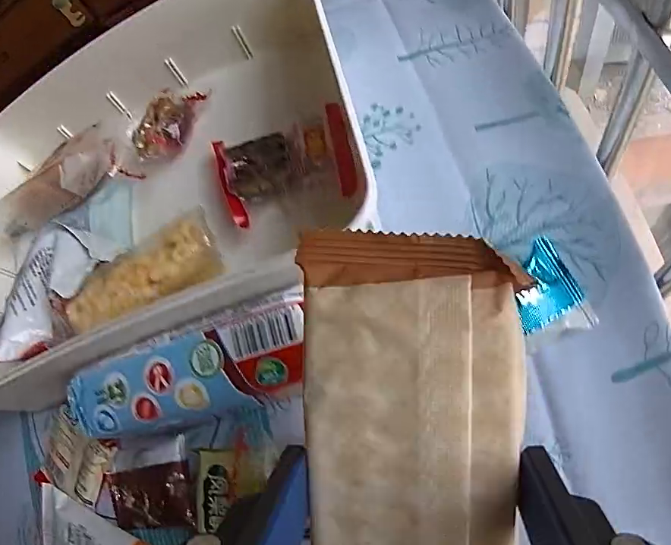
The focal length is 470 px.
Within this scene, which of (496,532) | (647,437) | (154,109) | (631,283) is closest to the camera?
(496,532)

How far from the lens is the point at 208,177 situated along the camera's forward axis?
12.50 inches

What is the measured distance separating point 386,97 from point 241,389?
0.698ft

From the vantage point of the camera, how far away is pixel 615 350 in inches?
8.13

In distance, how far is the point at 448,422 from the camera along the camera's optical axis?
0.330ft

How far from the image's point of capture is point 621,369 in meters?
0.202

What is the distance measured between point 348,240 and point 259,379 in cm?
9.8

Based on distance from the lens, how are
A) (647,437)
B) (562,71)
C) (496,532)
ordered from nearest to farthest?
(496,532) < (647,437) < (562,71)

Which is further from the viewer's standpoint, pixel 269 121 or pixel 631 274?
pixel 269 121

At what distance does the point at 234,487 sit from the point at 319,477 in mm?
145

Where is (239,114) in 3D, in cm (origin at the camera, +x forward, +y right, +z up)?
(33.1, -7.5, 11.9)

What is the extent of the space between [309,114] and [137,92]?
160 millimetres

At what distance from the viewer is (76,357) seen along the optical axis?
0.198 m

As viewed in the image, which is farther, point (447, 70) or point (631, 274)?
point (447, 70)

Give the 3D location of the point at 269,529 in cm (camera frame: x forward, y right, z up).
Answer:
(8.0, -1.5, -4.9)

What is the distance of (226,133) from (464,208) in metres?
0.183

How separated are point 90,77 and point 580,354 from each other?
39.8cm

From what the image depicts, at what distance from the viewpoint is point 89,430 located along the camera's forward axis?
21.3 cm

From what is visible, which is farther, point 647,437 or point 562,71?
point 562,71

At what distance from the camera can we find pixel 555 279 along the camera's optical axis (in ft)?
0.705

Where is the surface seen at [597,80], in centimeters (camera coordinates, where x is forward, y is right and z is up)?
(88.3, 57.5, 46.9)

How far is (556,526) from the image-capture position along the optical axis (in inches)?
2.83

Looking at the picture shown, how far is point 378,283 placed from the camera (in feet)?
0.374
